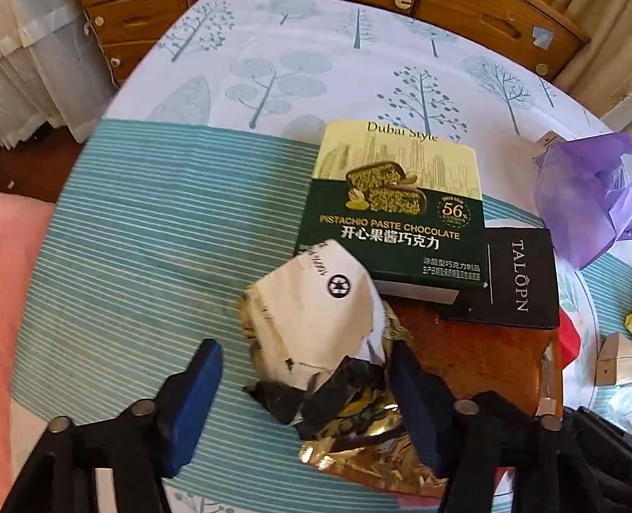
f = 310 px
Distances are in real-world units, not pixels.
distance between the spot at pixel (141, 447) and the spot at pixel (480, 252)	14.9 cm.
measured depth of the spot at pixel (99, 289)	15.6 cm.
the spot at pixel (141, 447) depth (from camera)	5.7 cm.
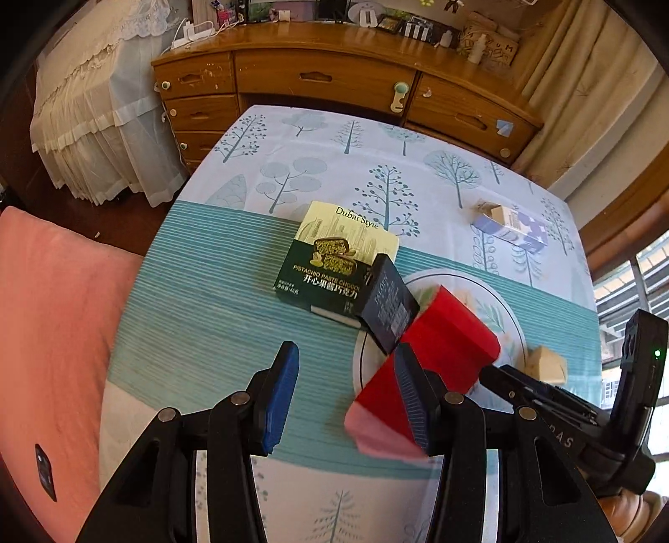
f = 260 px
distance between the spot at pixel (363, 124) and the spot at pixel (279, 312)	32.1 cm.
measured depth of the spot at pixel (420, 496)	16.9 cm.
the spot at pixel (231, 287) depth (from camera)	22.7 cm.
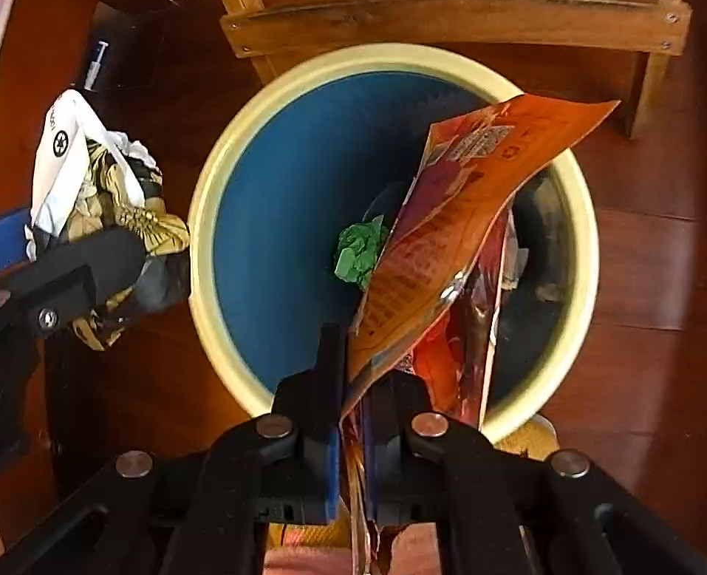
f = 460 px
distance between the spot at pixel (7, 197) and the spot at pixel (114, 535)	50.2 cm.
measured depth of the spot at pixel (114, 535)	5.7 cm.
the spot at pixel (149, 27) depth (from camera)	60.2 cm.
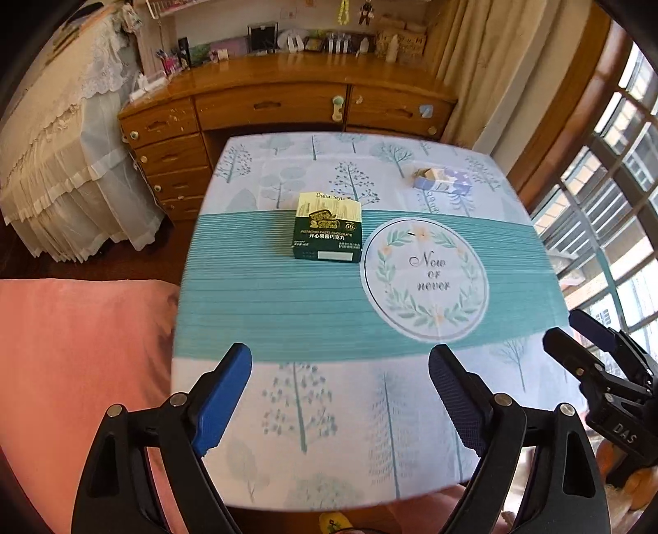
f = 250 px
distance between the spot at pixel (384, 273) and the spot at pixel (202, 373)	26.7 cm.
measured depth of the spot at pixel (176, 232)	107.7 cm.
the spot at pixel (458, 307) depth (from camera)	32.4 cm.
